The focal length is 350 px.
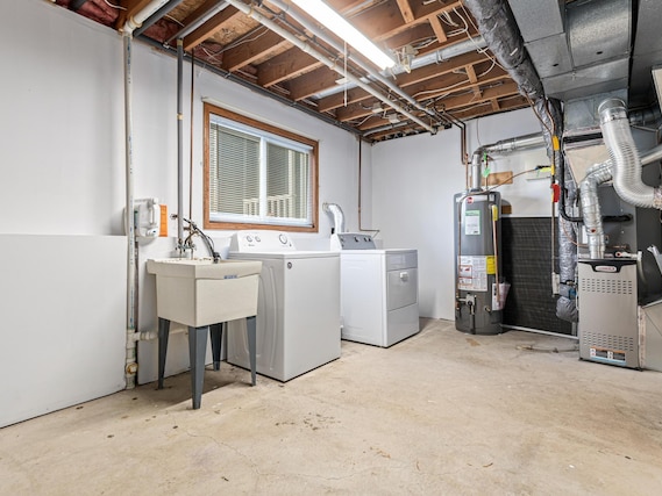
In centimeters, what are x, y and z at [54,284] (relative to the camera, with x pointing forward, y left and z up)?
(199, 162, -21)

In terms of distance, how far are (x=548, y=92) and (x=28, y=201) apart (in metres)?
3.78

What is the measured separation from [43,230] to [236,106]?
184 cm

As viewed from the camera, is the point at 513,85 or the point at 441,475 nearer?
the point at 441,475

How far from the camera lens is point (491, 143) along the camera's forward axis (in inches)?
166

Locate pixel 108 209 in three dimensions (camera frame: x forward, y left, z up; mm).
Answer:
(2323, 1506, 260)

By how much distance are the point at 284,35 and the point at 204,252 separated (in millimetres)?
1695

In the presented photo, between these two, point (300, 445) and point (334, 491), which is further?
point (300, 445)

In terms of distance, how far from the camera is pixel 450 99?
12.6 ft

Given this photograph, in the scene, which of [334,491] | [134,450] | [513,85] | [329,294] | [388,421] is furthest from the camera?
[513,85]

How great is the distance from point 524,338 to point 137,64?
13.8ft

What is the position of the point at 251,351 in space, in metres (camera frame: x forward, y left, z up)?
(2.38, 0.54, -0.71)

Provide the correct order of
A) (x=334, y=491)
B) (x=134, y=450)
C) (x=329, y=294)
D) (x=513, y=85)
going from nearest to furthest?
1. (x=334, y=491)
2. (x=134, y=450)
3. (x=329, y=294)
4. (x=513, y=85)

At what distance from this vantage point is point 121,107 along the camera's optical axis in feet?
7.81

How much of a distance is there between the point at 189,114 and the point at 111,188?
2.88 ft

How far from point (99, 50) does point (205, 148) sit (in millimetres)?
923

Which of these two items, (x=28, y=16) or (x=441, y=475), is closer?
(x=441, y=475)

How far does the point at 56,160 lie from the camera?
2098 mm

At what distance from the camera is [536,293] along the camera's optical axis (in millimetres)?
3927

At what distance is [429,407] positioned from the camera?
6.92ft

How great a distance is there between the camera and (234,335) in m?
2.82

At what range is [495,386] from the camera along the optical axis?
244 centimetres

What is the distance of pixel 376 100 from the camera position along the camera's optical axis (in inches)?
154
